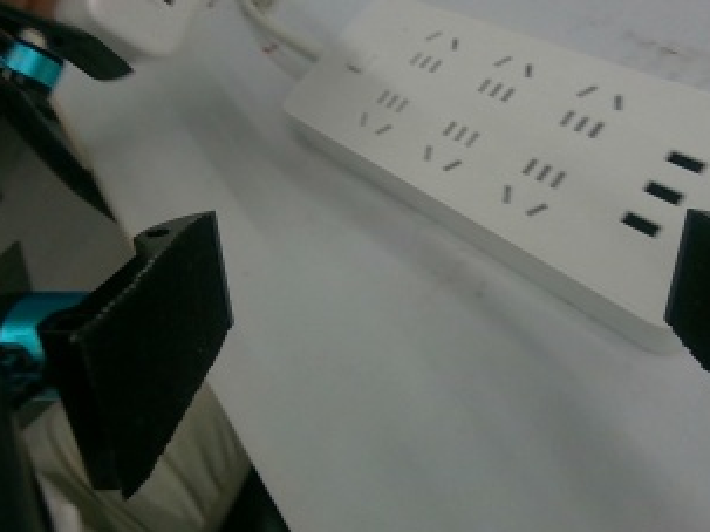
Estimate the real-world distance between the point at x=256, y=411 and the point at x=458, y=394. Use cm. Approx. 9.4 centimeters
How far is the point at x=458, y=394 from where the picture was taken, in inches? Approx. 7.8 inches
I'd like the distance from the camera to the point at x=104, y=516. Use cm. Approx. 38.8 centimeters
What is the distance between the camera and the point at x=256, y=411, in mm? Approx. 235 millimeters
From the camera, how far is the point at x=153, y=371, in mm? Approx. 80 millimeters
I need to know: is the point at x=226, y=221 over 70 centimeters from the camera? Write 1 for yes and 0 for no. 0
